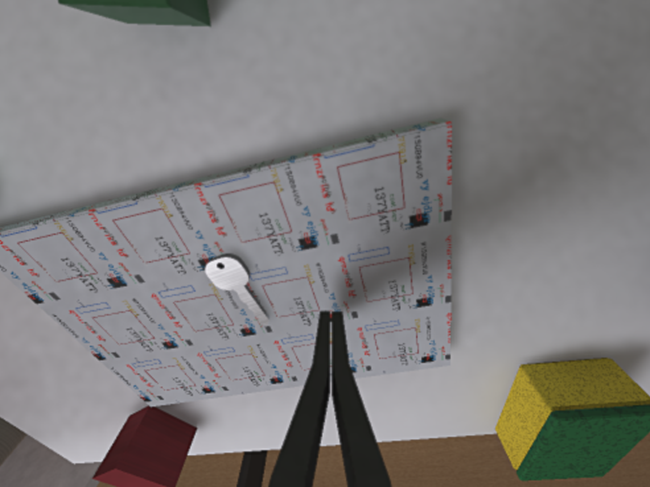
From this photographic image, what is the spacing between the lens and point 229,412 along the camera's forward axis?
9.18 inches

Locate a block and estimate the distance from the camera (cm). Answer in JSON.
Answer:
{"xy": [147, 453], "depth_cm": 20.9}

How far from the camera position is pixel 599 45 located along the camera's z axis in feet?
0.311

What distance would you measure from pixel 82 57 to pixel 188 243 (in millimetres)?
79

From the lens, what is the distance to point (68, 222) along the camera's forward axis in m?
0.122

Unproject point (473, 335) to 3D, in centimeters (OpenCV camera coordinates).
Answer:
(10.1, 6.3, 17.8)

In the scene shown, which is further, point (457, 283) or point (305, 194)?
point (457, 283)

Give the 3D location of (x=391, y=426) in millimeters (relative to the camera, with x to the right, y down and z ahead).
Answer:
(62, 170, 245)

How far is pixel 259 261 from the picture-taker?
0.436 ft

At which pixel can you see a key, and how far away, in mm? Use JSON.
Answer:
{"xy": [235, 281], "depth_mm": 135}

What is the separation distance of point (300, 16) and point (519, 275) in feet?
0.545

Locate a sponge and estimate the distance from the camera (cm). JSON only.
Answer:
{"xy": [574, 419], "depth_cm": 16.1}

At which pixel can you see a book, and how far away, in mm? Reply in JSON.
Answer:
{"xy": [293, 250], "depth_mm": 129}

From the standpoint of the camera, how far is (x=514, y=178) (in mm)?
121

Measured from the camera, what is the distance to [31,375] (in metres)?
0.206

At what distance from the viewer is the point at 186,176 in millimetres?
122

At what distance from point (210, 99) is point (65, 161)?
0.075 meters

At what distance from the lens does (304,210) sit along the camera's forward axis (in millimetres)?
118

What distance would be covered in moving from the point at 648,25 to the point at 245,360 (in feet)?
0.797

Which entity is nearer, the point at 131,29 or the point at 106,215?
the point at 131,29

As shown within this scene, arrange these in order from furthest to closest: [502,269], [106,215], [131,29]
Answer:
[502,269] → [106,215] → [131,29]
